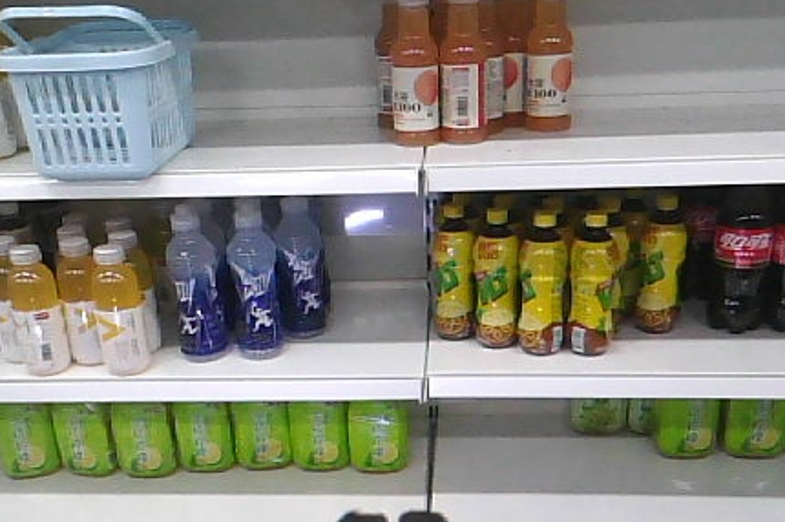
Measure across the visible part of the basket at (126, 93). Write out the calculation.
Physical size ≈ 23.9 cm
Endpoints: (13, 93), (190, 93)
Size in the image = 190 - 13 = 177 px
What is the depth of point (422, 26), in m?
1.18
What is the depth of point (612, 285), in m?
1.26
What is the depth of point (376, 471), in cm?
150.1
